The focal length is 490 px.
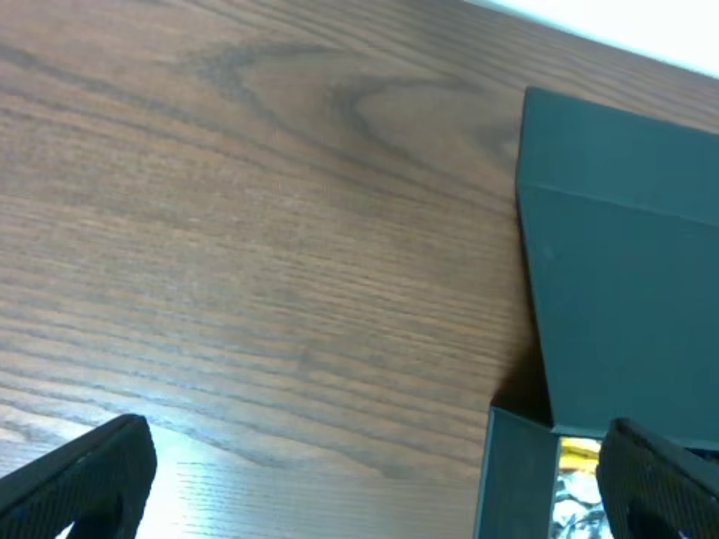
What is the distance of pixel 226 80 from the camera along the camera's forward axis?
329 mm

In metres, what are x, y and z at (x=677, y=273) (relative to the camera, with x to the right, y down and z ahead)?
(0.238, 0.003, 0.355)

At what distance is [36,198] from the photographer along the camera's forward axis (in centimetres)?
30.3

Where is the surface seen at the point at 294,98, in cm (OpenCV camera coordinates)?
(-4.5, -11.8, 33.6)

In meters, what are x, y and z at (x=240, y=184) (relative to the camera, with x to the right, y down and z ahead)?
(-0.079, -0.056, 0.326)

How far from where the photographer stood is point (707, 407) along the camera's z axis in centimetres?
29.9

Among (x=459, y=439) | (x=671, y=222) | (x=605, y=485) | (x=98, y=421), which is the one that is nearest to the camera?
(x=605, y=485)

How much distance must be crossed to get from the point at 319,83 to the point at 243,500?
0.284 meters

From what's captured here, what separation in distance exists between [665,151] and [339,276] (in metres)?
0.288

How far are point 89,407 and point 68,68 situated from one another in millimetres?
214

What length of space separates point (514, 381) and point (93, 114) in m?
0.336

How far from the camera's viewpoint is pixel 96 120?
312 mm

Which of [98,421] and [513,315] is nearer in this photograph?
[98,421]

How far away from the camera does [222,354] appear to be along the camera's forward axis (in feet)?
1.035

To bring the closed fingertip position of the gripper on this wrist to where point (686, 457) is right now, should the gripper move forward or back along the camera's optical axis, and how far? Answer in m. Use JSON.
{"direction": "back", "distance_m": 0.022}

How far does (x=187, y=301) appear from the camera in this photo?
1.031ft

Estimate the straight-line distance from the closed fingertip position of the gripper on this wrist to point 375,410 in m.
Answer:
0.243

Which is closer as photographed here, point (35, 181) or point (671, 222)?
point (35, 181)

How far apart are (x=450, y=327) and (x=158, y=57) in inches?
10.55

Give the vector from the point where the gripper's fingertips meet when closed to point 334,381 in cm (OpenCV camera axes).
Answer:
(-1.8, 4.1, 23.2)

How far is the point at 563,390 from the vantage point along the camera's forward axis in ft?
0.917

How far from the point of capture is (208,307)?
0.316m

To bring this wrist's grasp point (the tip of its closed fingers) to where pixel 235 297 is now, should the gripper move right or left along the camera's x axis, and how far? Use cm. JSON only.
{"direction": "left", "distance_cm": 8.2}

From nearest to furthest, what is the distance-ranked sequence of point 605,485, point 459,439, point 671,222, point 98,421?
point 605,485
point 98,421
point 459,439
point 671,222

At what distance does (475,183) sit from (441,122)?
52 mm

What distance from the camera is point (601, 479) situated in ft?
0.308

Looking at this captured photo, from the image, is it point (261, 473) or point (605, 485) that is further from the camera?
point (261, 473)
